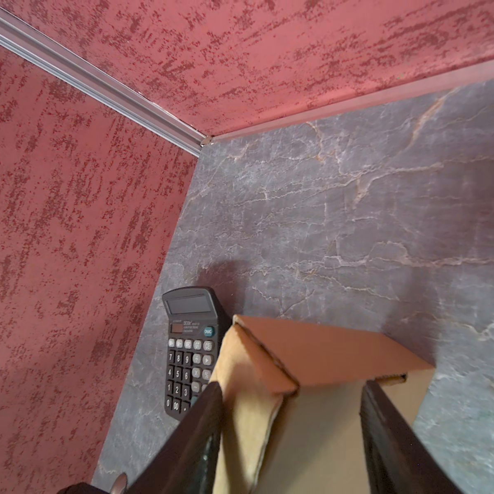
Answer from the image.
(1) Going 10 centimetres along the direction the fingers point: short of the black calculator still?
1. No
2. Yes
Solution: 2
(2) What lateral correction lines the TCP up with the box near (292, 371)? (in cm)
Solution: Right by 0.2 centimetres
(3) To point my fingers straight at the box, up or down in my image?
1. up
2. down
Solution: 1
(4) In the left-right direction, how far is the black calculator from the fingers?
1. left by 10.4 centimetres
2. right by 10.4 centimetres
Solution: 1
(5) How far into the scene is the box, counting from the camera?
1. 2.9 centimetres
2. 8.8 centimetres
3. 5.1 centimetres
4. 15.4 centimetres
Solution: 2
